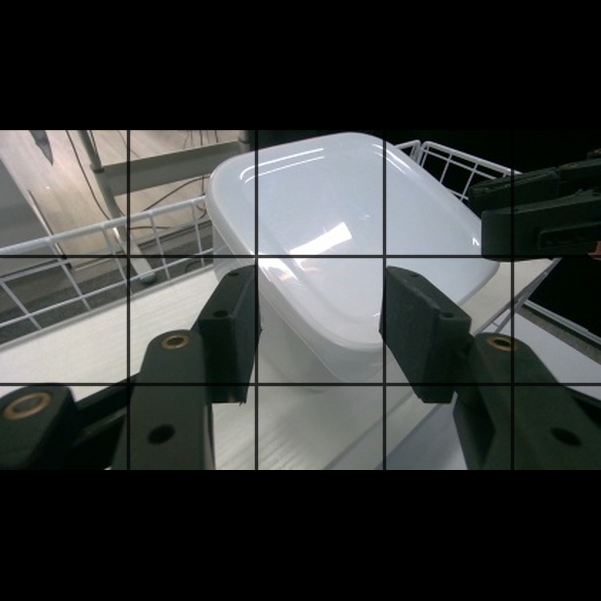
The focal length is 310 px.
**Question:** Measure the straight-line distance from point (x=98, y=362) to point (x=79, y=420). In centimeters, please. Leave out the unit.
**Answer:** 12.5

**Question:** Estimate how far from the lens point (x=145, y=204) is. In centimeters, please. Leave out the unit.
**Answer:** 186.7

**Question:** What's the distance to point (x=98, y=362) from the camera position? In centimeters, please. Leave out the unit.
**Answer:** 16.8

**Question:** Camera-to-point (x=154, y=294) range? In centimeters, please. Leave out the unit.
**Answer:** 20.5

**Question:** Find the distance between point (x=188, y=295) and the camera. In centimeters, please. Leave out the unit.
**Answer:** 20.7

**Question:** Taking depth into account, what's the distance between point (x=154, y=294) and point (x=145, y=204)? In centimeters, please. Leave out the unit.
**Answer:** 195.0

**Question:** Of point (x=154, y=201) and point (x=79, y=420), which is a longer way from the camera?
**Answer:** point (x=154, y=201)

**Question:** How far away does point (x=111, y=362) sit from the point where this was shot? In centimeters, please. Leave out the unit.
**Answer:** 16.9

